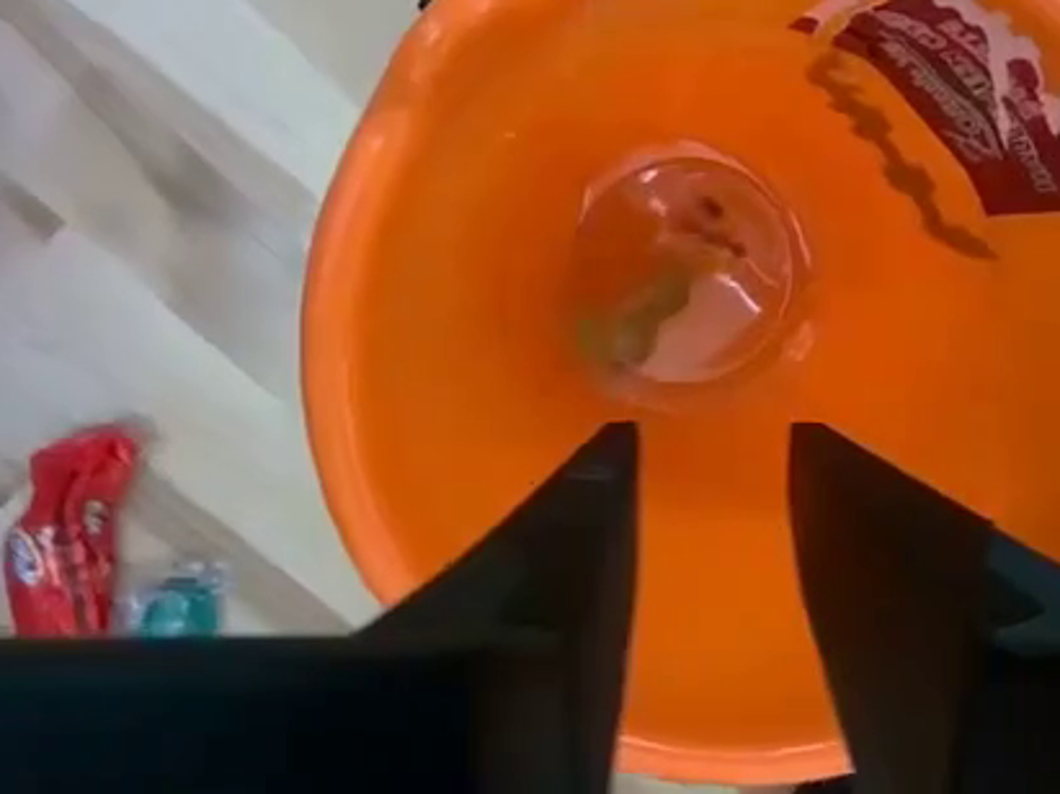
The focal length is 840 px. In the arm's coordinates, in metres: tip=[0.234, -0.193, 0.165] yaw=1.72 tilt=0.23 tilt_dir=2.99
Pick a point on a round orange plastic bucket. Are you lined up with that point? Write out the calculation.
Round orange plastic bucket: pixel (798, 29)
Going straight down, the gripper lands at: (654, 309)
Gap right in the picture ≈ 0.027 m
Gap up in the picture ≈ 0.072 m
Picture right, in the arm's axes = (cos(yaw), sin(yaw)) = (cos(1.72), sin(1.72)) = (-0.149, 0.989)
Picture up, in the arm's axes = (-sin(yaw), cos(yaw)) = (-0.989, -0.149)
Move = gap right · picture right + gap up · picture up = 0.027 · (-0.149, 0.989) + 0.072 · (-0.989, -0.149) = (-0.075, 0.016) m
Goal = tip + move = (0.234, -0.193) + (-0.075, 0.016) = (0.159, -0.177) m
Distance to move = √((-0.075)² + 0.016²) = 0.077 m
Lined up (within 0.02 m)? 0.077 ≥ 0.02, so no
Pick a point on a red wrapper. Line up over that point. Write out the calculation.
Red wrapper: pixel (58, 547)
Going straight down, the gripper lands at: (654, 309)
Gap right in the picture ≈ -0.186 m
Gap up in the picture ≈ -0.071 m
Picture right, in the arm's axes = (cos(yaw), sin(yaw)) = (cos(1.72), sin(1.72)) = (-0.149, 0.989)
Picture up, in the arm's axes = (-sin(yaw), cos(yaw)) = (-0.989, -0.149)
Move = gap right · picture right + gap up · picture up = -0.186 · (-0.149, 0.989) + (-0.071) · (-0.989, -0.149) = (0.098, -0.173) m
Goal = tip + move = (0.234, -0.193) + (0.098, -0.173) = (0.332, -0.366) m
Distance to move = √(0.098² + (-0.173)²) = 0.199 m
Lined up before moving (within 0.02 m)? 0.199 ≥ 0.02, so no
